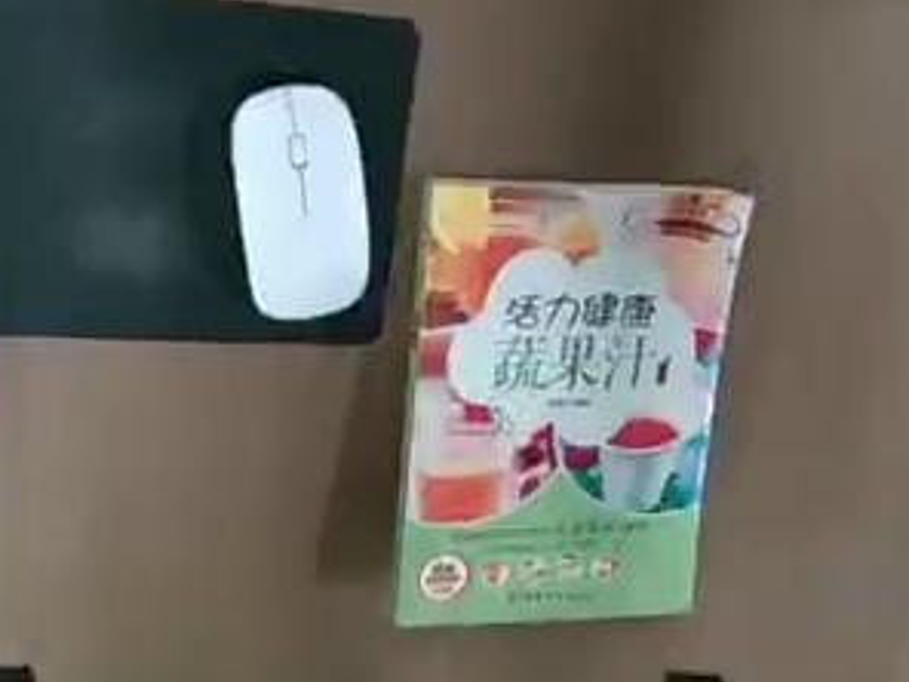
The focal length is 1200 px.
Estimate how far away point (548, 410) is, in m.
0.63
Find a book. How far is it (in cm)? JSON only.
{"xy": [569, 296], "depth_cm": 61.3}
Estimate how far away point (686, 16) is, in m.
0.58
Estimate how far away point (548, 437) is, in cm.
63.4
